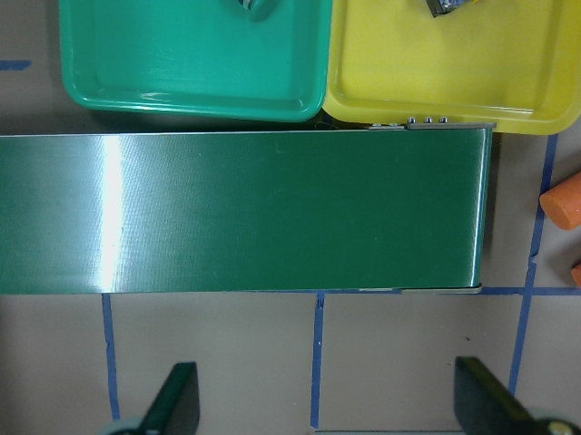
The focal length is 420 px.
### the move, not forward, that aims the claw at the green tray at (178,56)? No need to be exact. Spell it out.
left: five inches and up: seven inches

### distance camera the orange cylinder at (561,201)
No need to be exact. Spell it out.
seventeen inches

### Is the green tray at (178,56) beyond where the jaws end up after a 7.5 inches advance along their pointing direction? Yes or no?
yes

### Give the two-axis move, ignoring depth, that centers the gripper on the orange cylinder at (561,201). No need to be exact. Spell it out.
right: ten inches and up: two inches

